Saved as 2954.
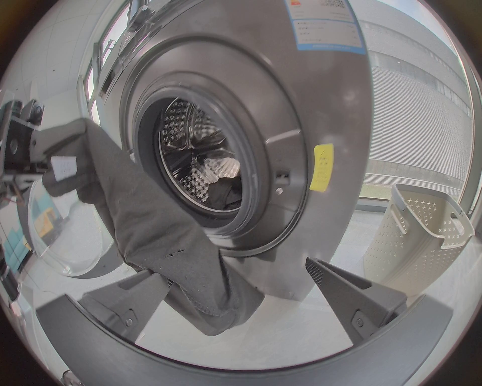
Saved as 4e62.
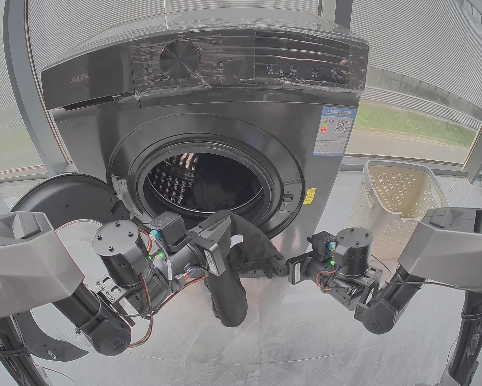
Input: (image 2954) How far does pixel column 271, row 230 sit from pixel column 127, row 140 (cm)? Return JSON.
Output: {"answer_cm": 41.2}
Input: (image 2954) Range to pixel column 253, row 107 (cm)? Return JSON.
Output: {"answer_cm": 13.0}
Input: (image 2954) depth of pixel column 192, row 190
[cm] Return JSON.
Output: {"answer_cm": 42.3}
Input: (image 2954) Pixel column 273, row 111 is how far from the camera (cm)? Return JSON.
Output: {"answer_cm": 12.3}
